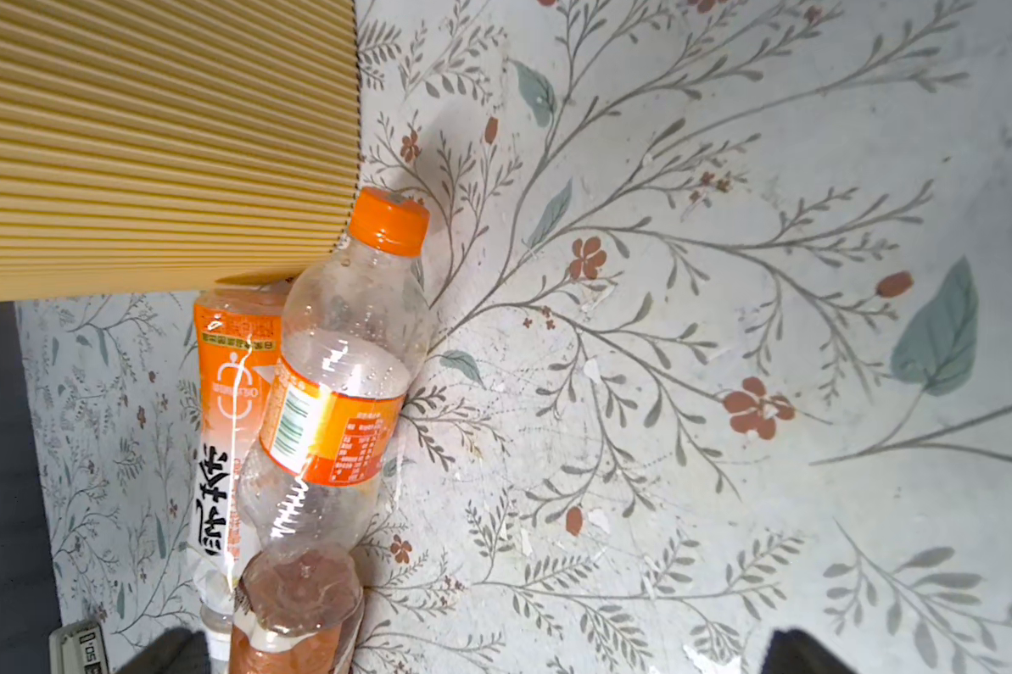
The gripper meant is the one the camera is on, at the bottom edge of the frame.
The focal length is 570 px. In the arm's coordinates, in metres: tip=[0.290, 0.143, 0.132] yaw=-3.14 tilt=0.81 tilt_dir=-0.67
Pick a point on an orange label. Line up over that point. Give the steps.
Orange label: pixel (327, 434)
Spot straight below the gripper: (712, 498)
Error right in the image ≈ -0.135 m
Error up in the image ≈ 0.013 m
Image right, in the arm's axes = (cos(yaw), sin(yaw)) = (cos(-3.14), sin(-3.14)) = (-1.000, -0.002)
Image up, in the arm's axes = (-sin(yaw), cos(yaw)) = (0.002, -1.000)
Move = error right × image right + error up × image up = -0.135 × (-1.000, -0.002) + 0.013 × (0.002, -1.000) = (0.135, -0.013) m
New position = tip + move = (0.290, 0.143) + (0.135, -0.013) = (0.425, 0.130) m
Distance to move = √(0.135² + (-0.013)²) = 0.136 m
Lined up before moving (within 0.02 m)? 0.136 ≥ 0.02, so no
